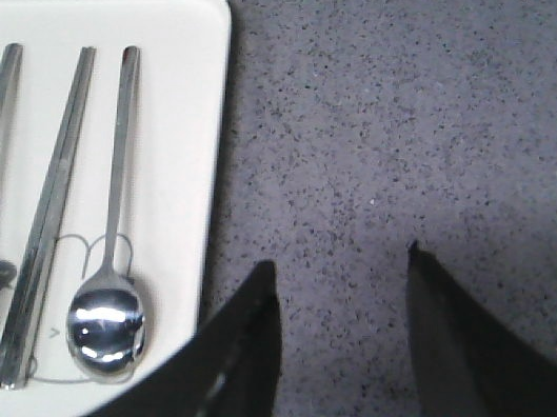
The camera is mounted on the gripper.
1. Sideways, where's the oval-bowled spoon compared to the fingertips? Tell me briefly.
Roughly 109 mm left for the oval-bowled spoon.
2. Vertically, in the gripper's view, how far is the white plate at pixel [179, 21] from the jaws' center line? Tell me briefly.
Approximately 34 mm up.
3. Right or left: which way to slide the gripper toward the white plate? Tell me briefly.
Left, judging by the image.
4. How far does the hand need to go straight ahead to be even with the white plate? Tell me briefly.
228 mm in the pointing direction.
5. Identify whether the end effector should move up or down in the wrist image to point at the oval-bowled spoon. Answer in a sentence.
I'd say down.
